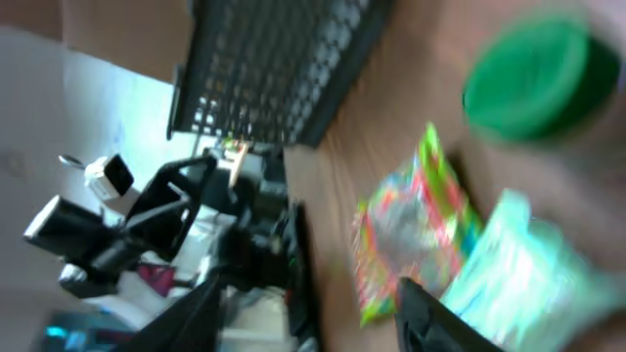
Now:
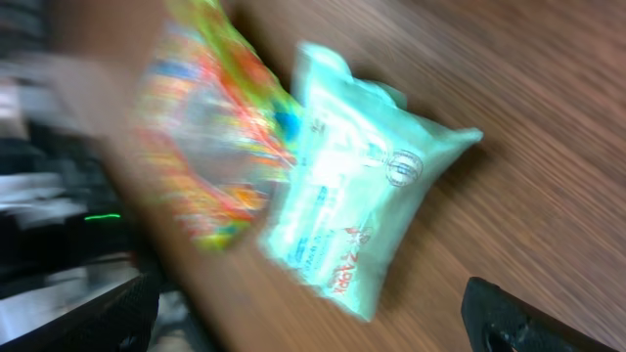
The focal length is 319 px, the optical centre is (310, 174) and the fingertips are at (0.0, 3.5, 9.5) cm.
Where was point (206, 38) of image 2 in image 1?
[424, 169]
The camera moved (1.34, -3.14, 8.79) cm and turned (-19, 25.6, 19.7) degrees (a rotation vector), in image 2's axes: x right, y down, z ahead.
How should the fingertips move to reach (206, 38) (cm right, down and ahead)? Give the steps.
Same point in image 1: (424, 169)
Lens distortion: small
Corrected for the turn = (424, 169) rotated by (19, -25.6, -19.7) degrees = (254, 47)
Shift in x = 254 - 206 = 48 px
Pixels from centre = 254 - 310 = -56 px
Depth = (focal length * move right - pixels from centre * move ahead) / shift = (319 * 1.34 - (-56) * 8.79) / 48 = (427.46 - (-492.24)) / 48 = 919.7 / 48 = 19.2 cm
Right of the camera = (x - centre x) * depth / focal length = (206 - 310) * 19.2 / 319 = -6.3 cm
Down from the camera = (y - centre y) * depth / focal length = (38 - 174) * 19.2 / 319 = -8.2 cm
Offset = (right, down, depth) - fingertips = (-6.3, -8.2, 19.2) - (0.0, 3.5, 9.5) = (-6.3, -11.7, 9.7) cm
Would the fingertips close on that exact spot? no
